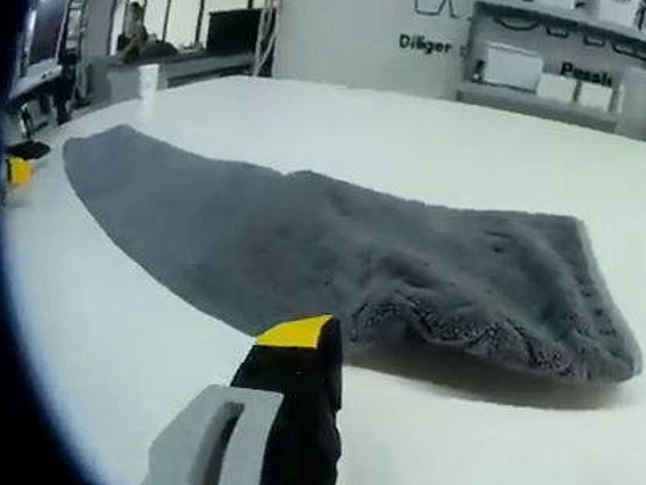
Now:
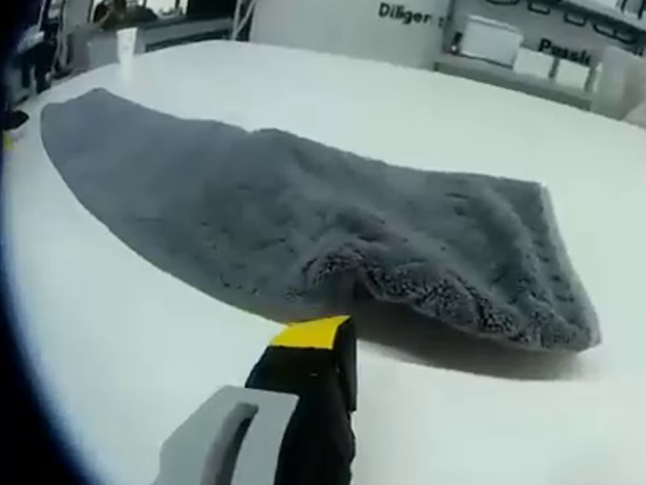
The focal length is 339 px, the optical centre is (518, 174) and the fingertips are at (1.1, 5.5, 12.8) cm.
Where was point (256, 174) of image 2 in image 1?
[294, 217]
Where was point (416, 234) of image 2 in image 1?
[460, 276]
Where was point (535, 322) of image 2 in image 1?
[581, 357]
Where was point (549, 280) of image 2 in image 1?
[591, 315]
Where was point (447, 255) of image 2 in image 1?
[494, 297]
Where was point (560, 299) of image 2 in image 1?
[603, 333]
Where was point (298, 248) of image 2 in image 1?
[344, 293]
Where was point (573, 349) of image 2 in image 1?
[616, 380]
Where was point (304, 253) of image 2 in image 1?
[352, 299]
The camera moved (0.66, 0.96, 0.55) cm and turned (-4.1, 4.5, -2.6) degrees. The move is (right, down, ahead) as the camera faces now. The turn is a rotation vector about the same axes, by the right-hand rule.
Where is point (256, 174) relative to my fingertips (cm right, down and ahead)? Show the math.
In image 1: (294, 217)
Lens distortion: too large to triangulate
Depth by eye ~ 14.4 cm
Right of the camera ~ -14.3 cm
Down from the camera ~ 0.0 cm
Offset = (right, down, depth) - fingertips = (-14.3, 0.0, 14.4) - (1.1, 5.5, 12.8) = (-15.4, -5.5, 1.6) cm
Is that point where the fingertips would close? no
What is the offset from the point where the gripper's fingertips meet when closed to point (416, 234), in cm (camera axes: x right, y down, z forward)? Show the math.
In image 1: (460, 276)
Lens distortion: too large to triangulate
Depth by eye ~ 16.4 cm
Right of the camera ~ -5.2 cm
Down from the camera ~ 3.0 cm
Offset = (right, down, depth) - fingertips = (-5.2, 3.0, 16.4) - (1.1, 5.5, 12.8) = (-6.3, -2.5, 3.6) cm
Is that point where the fingertips would close? no
